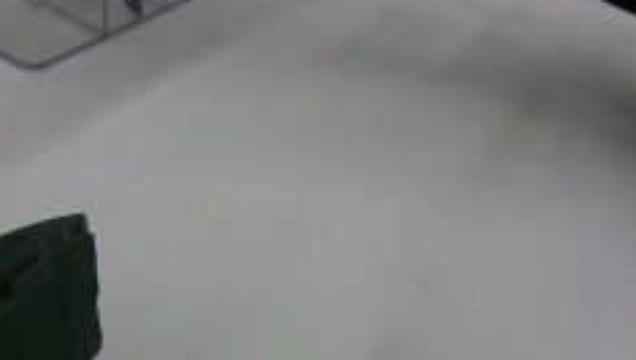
- lens-to-spot at pixel (x=328, y=147) distance: 25.7cm
- the spot at pixel (x=87, y=190) z distance from camera: 20.8cm
- farther from lens, the spot at pixel (x=174, y=41) or the spot at pixel (x=577, y=309): the spot at pixel (x=174, y=41)
- which farther the spot at pixel (x=539, y=28) vs the spot at pixel (x=128, y=41): the spot at pixel (x=539, y=28)
- depth to the spot at pixel (x=442, y=71): 32.8cm
- est. distance the spot at pixel (x=539, y=28) to the spot at pixel (x=442, y=71): 12.0cm
